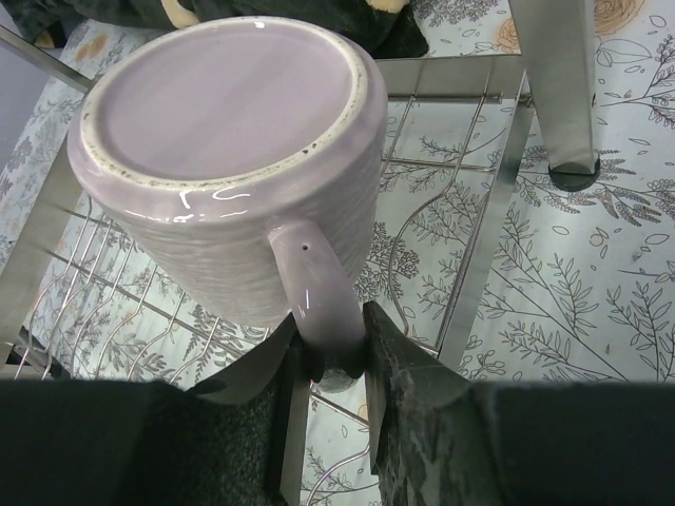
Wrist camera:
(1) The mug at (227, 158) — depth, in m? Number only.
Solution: 0.11
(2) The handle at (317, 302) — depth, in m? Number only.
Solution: 0.10
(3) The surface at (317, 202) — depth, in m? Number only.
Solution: 0.11
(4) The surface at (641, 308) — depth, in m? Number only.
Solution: 0.18
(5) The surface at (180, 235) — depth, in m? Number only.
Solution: 0.10
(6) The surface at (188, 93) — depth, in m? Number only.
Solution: 0.12
